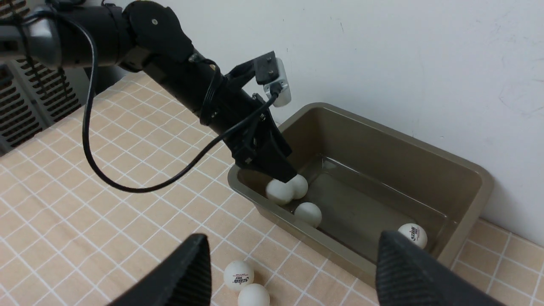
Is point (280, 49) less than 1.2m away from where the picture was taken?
Yes
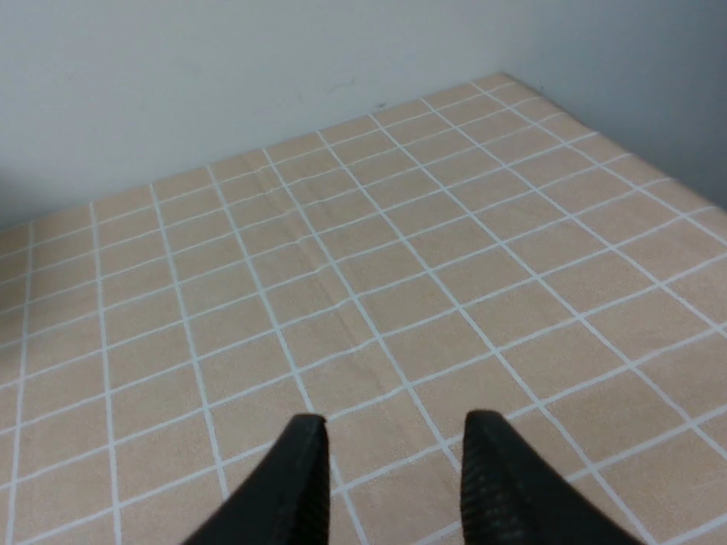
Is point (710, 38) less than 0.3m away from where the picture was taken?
No
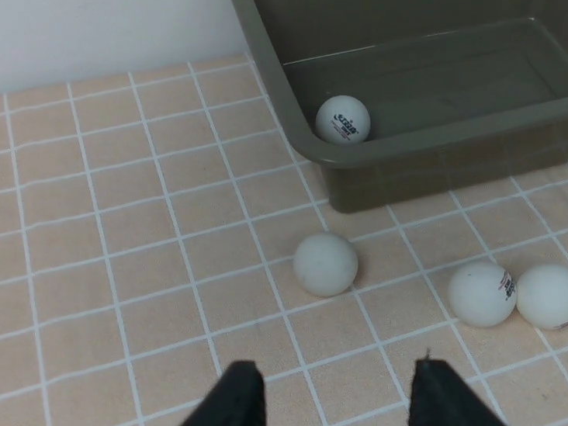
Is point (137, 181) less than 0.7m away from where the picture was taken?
Yes
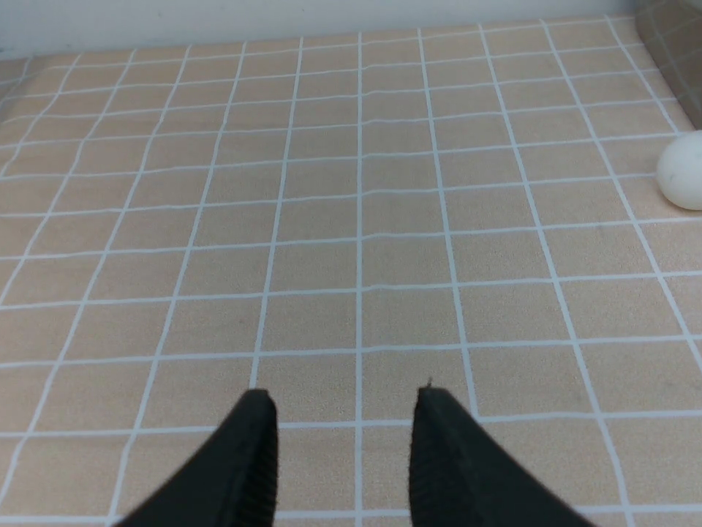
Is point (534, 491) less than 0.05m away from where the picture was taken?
No
